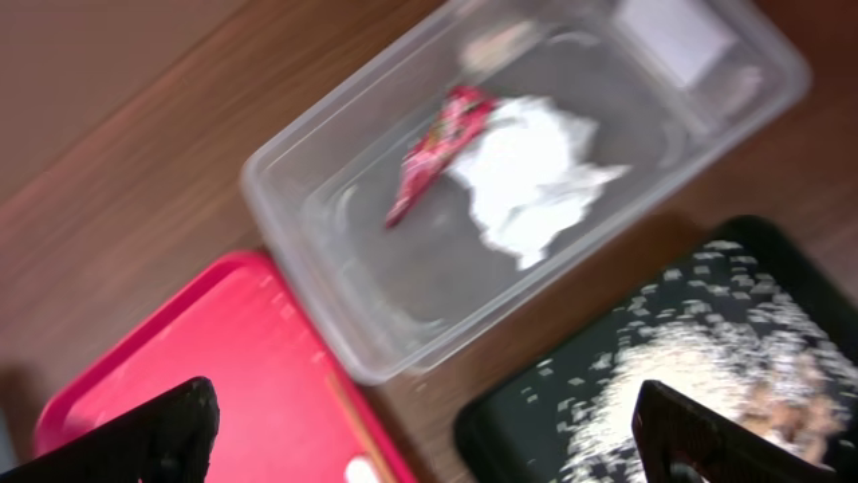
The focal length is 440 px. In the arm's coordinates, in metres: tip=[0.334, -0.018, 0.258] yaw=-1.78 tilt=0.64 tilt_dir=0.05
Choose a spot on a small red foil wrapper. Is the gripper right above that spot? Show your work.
Small red foil wrapper: pixel (465, 109)
Where the gripper would land: (489, 344)
Error right in the image: about -0.012 m
Error up in the image: about 0.187 m
Image right, in the arm's axes = (cos(yaw), sin(yaw)) = (cos(-1.78), sin(-1.78)) = (-0.208, -0.978)
Image up, in the arm's axes = (-sin(yaw), cos(yaw)) = (0.978, -0.208)
Move = error right * image right + error up * image up = -0.012 * (-0.208, -0.978) + 0.187 * (0.978, -0.208) = (0.185, -0.027) m
Target = tip + move = (0.334, -0.018) + (0.185, -0.027) = (0.519, -0.045) m
Distance to move = sqrt(0.185^2 + (-0.027)^2) = 0.187 m
Lined up (within 0.02 m)? 0.187 >= 0.02, so no
